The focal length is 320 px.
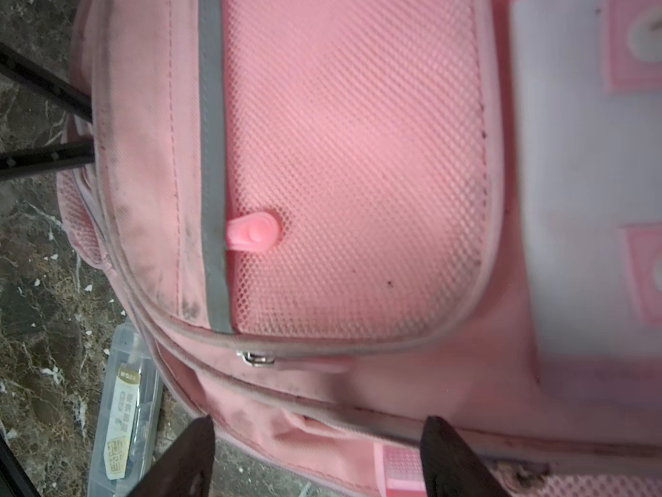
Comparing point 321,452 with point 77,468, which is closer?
point 321,452

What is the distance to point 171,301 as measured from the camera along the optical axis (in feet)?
0.412

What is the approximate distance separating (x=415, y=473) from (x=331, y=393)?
0.176 ft

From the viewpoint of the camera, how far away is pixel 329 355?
0.112m

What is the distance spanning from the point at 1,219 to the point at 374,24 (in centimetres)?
41.3

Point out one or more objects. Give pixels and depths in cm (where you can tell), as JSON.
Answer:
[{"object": "mesh pocket", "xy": [355, 127]}, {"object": "grey strip", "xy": [212, 151], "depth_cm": 12.0}, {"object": "clear plastic case", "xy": [122, 430]}]

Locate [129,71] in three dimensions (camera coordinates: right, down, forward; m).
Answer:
(-0.086, -0.070, 0.132)

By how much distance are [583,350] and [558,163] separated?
0.168 feet

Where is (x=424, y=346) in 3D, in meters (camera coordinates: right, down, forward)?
(0.030, 0.030, 0.105)

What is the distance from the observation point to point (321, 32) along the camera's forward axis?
0.112m

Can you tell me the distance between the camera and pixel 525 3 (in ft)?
0.307

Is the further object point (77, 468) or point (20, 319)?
point (20, 319)

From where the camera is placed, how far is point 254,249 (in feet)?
0.380

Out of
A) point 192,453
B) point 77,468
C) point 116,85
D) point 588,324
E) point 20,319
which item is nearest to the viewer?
point 192,453

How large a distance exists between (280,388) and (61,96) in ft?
0.487

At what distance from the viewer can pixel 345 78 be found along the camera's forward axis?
108 millimetres

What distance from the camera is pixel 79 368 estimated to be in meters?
0.266

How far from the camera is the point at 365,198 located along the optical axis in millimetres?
108
